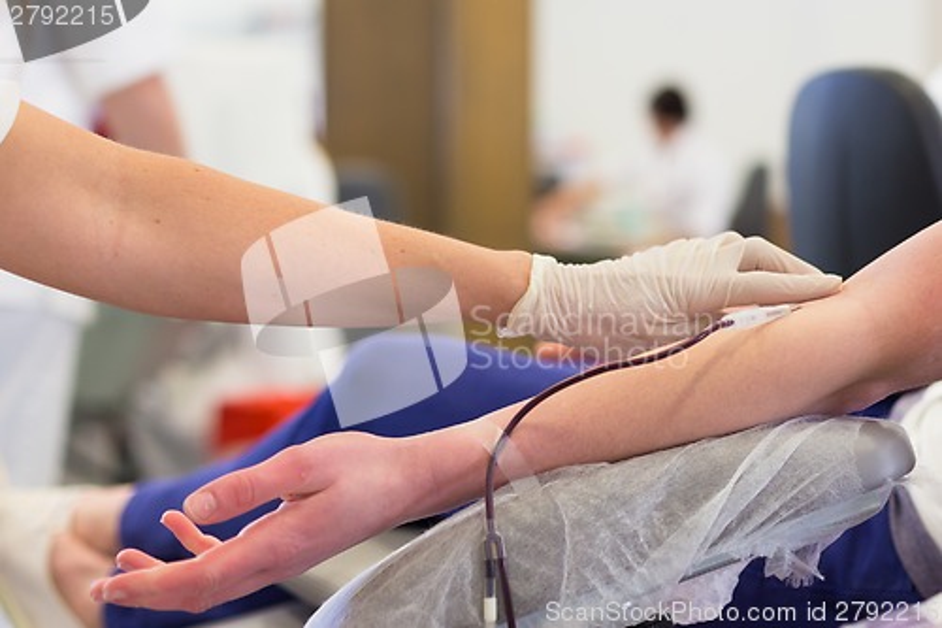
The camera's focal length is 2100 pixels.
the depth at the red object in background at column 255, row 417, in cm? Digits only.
409.4
